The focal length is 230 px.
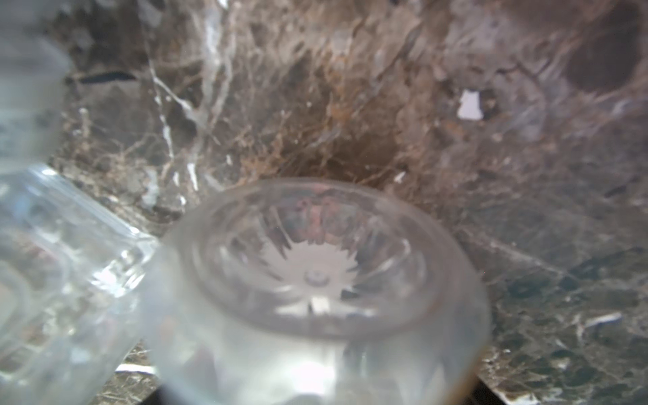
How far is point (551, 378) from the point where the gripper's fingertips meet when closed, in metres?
0.11

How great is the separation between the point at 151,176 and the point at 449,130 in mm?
92

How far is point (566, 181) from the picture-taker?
0.216ft

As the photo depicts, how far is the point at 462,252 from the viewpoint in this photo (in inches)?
3.05

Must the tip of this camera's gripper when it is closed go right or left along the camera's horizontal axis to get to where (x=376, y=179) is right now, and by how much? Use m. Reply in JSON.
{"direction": "right", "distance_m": 0.018}

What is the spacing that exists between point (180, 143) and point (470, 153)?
0.282ft

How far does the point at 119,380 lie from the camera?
0.415 ft

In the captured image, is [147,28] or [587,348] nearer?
[147,28]

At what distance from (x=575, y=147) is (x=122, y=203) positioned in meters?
0.14

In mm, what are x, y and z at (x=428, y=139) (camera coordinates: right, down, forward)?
(30, -18, 64)

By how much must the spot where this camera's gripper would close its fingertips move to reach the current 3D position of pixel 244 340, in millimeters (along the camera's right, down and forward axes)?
(-21, -16, -30)

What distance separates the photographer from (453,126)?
62 mm

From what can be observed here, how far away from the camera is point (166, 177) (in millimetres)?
74

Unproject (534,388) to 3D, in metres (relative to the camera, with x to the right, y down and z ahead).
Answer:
(0.099, 0.077, 0.104)

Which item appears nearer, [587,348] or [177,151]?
[177,151]

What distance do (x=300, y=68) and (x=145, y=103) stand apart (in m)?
0.05

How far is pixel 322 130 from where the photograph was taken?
6.5cm

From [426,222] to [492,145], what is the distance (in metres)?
0.03

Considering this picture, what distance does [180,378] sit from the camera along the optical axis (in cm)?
6.6

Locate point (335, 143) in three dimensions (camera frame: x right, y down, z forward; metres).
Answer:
(0.004, -0.018, 0.066)

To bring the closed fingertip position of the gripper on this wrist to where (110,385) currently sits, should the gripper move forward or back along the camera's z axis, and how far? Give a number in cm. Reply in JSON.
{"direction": "forward", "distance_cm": 3.5}

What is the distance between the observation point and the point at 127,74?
0.205 feet

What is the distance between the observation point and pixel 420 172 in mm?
68

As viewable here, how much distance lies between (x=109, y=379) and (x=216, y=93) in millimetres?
161

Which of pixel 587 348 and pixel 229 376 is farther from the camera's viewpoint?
pixel 587 348
